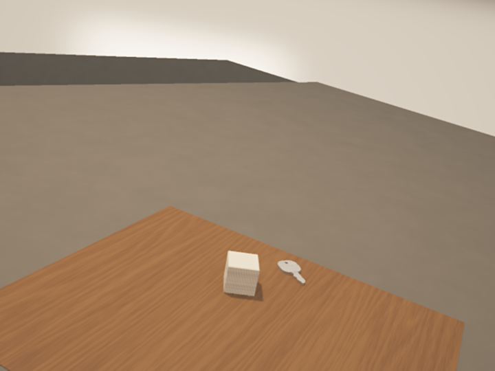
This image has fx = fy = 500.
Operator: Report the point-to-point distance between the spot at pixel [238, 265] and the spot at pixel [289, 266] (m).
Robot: 0.089
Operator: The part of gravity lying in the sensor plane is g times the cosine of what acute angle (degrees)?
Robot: 21
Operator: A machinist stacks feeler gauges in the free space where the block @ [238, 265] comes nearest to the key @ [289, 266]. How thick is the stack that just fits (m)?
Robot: 0.040
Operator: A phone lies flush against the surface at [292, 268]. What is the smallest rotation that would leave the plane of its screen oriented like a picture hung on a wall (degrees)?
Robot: 89
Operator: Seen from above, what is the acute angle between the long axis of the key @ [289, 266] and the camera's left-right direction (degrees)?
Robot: 66
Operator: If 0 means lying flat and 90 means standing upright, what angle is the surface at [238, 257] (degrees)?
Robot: 0
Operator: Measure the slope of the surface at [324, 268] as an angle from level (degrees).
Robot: 2
